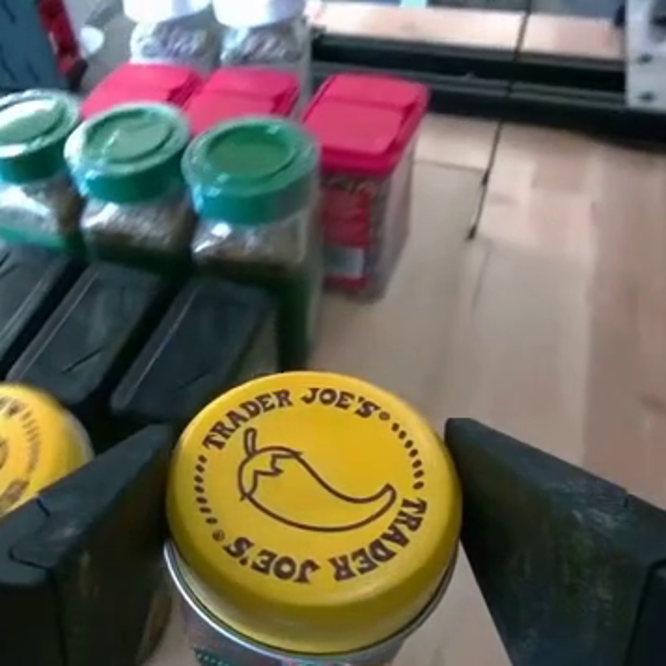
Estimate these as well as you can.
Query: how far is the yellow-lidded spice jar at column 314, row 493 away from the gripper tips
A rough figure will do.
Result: ~1 inch
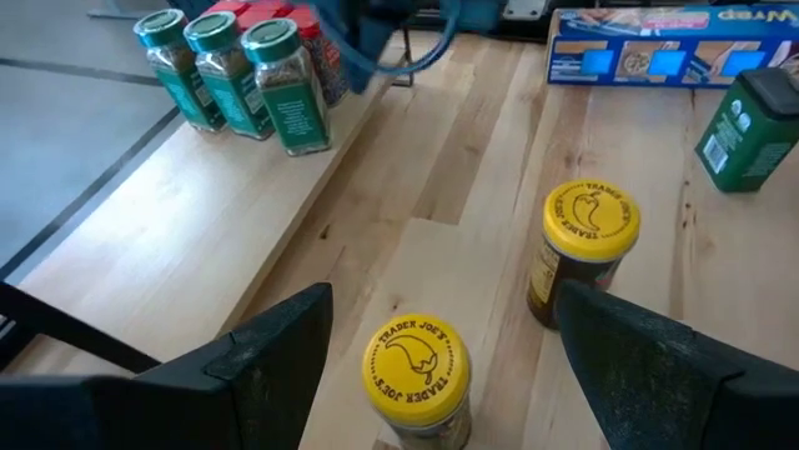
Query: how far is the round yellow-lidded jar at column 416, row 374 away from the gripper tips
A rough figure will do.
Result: ~3 inches
